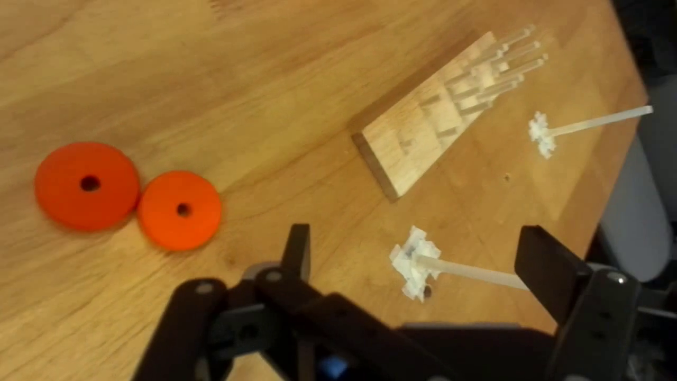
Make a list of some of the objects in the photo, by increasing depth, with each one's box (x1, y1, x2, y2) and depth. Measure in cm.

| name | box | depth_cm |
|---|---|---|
| orange wooden disc | [34, 142, 140, 231] | 16.3 |
| orange wooden disc | [138, 171, 222, 250] | 18.1 |
| wooden stick | [412, 254, 528, 289] | 22.8 |
| wooden peg board | [353, 32, 523, 200] | 27.4 |
| wooden stick | [459, 101, 492, 116] | 34.3 |
| wooden stick | [478, 75, 524, 99] | 34.5 |
| wooden stick | [468, 49, 504, 68] | 36.4 |
| wooden stick | [547, 106, 653, 137] | 41.9 |
| gray chair | [600, 137, 674, 282] | 109.8 |

